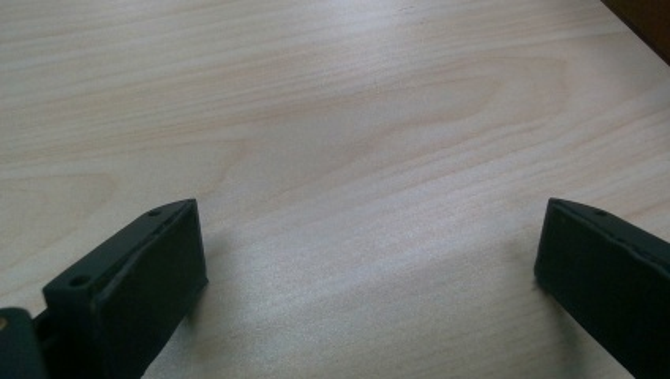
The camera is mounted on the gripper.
Let me know the depth of the point at [155, 40]. Report lengths in m.
0.147
Let me know the depth of the point at [637, 112]. Report lengths in m.
0.132
Let me know the depth of the point at [210, 191]. Report lengths in m.
0.115
Let me know the depth of the point at [214, 136]. Report lengths in m.
0.125
Let me know the depth of the point at [261, 225]. Report lengths in m.
0.110
Let me know the depth of the point at [92, 111]. Report lengths in m.
0.130
For the log: distance between the point at [155, 40] and the point at [62, 212] (m)?
0.081
Give me the range from the camera to the point at [62, 212]. Report lengths in m.
0.112
